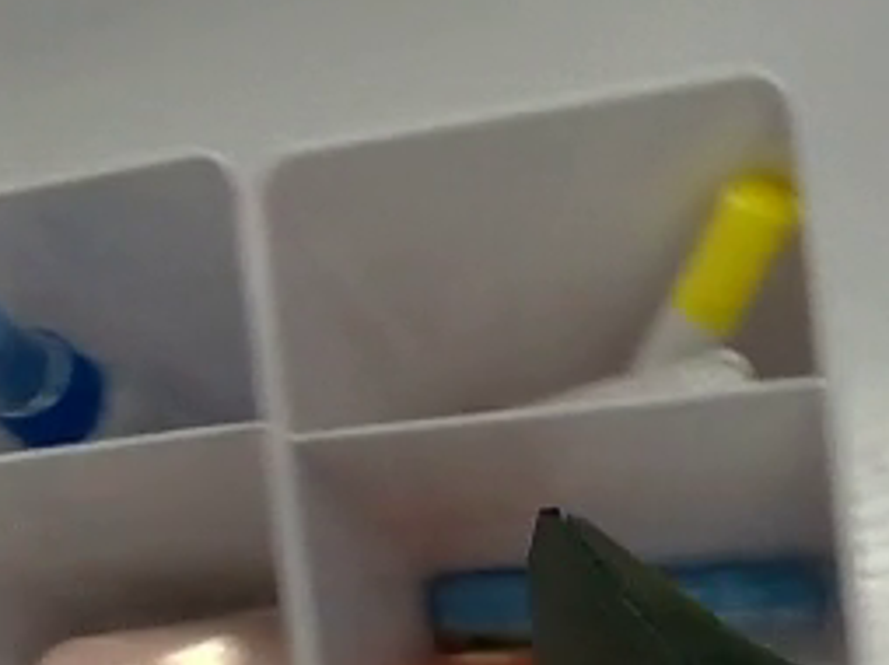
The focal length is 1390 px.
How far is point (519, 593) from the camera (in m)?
0.32
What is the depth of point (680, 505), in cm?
27.6
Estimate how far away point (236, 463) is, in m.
0.27
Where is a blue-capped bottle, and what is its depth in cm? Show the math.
Pixel: (50, 390)
Edge pixels: (11, 433), (68, 345)
Size in pixels = sqrt((68 - 11)^2 + (433 - 345)^2) = 105 px
Actual size ≈ 2.2 cm
Depth = focal length * actual size / size in pixels = 1390 * 2.2 / 105 = 29.1 cm
